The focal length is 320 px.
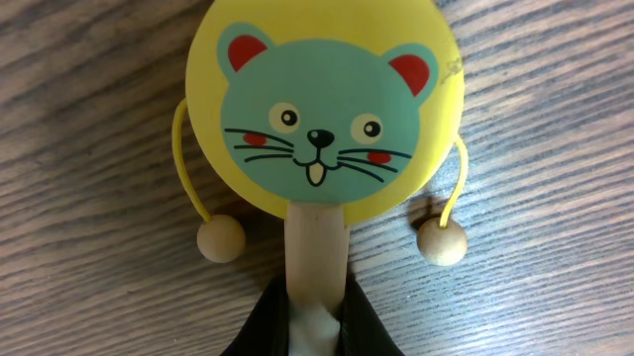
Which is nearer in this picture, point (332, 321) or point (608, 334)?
point (332, 321)

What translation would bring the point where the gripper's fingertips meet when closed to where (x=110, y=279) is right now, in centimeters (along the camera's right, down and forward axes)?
(-6.2, -0.3, 0.1)

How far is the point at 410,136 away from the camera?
6.1 centimetres

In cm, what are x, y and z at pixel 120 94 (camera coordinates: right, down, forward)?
(-4.3, -1.8, 6.9)

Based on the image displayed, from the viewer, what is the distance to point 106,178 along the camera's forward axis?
3.11 inches

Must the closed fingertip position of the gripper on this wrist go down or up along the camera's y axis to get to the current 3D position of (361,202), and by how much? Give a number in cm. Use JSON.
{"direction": "up", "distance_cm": 2.9}

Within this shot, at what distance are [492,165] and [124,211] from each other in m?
0.093

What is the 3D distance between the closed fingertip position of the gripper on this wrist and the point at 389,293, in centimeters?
2.2

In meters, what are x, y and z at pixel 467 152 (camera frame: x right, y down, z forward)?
(0.033, -0.006, 0.072)

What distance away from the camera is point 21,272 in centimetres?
9.5

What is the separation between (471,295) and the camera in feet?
0.314

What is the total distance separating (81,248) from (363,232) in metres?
0.079

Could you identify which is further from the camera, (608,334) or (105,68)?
(608,334)

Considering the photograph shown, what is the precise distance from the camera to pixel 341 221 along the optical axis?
0.070 metres

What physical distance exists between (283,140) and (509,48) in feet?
0.158

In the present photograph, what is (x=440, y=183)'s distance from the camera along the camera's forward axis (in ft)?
0.256

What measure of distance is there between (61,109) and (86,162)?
0.013m

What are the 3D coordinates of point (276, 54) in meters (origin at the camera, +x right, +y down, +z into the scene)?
(-0.007, -0.022, 0.056)

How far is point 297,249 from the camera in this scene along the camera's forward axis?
71mm

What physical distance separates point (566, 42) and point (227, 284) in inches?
3.99

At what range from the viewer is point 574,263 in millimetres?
89

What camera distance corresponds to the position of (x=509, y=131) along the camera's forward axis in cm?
7.1

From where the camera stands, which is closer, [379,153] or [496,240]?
[379,153]

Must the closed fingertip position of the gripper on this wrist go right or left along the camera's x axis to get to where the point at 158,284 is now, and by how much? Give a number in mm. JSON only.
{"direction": "left", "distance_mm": 48}

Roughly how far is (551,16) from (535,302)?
0.081m
